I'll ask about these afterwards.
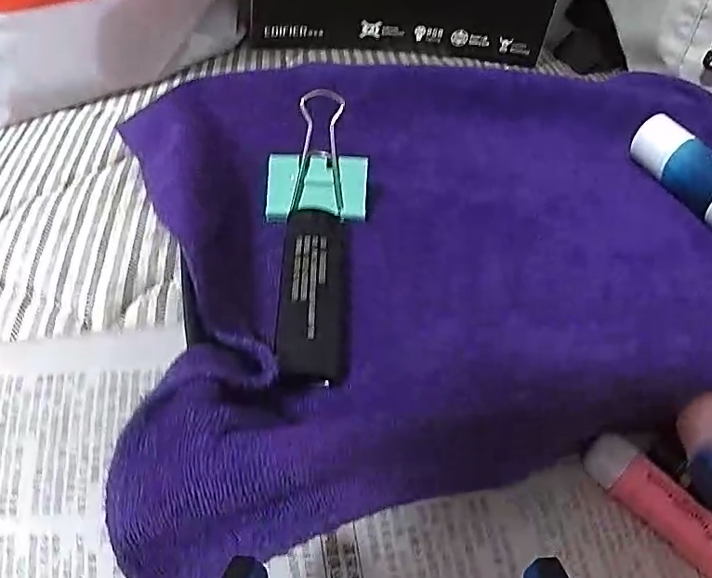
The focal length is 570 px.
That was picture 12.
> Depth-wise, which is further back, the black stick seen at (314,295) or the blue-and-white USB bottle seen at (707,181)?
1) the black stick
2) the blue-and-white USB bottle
2
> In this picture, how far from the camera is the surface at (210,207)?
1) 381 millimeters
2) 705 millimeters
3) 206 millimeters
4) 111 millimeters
3
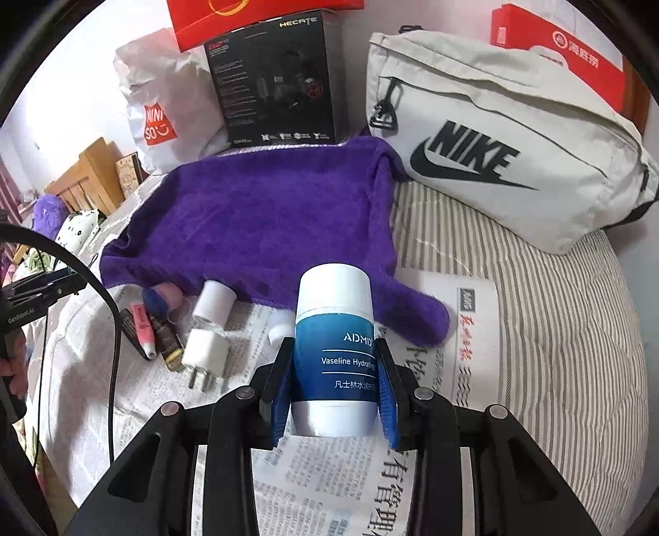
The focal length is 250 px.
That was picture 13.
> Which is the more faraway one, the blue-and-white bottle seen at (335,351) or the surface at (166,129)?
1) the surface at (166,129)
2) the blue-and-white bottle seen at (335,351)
1
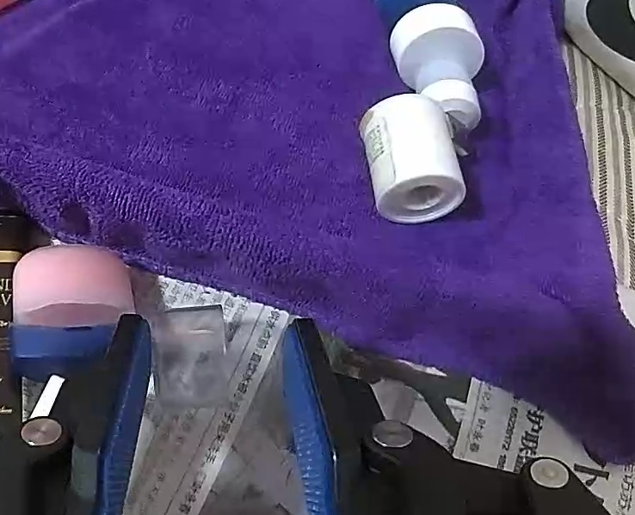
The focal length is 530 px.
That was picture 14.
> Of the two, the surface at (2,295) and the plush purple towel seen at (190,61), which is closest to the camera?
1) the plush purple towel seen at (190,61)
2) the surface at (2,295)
2
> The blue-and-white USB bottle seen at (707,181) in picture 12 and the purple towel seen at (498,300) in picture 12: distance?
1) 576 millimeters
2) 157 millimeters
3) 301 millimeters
2
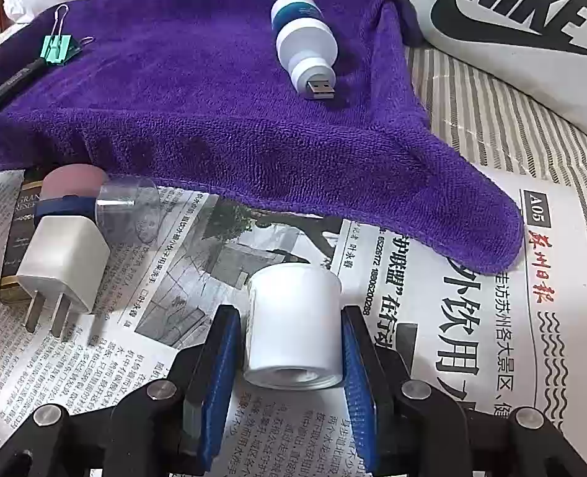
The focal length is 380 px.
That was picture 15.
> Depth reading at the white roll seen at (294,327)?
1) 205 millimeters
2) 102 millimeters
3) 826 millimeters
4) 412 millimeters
2
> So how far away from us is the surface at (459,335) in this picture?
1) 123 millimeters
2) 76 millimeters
1
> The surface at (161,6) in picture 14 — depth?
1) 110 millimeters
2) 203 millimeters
2
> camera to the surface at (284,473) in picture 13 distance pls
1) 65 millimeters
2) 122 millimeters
2
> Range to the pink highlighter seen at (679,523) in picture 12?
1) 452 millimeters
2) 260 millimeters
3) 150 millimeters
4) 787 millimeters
3
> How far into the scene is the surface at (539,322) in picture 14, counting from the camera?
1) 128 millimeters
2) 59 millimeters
1
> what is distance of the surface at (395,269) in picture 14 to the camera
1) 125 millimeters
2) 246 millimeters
1
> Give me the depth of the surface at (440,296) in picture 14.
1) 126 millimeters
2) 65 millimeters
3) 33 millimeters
1
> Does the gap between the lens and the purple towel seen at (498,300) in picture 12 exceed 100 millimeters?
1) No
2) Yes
2
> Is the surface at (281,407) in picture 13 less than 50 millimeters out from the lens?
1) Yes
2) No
2
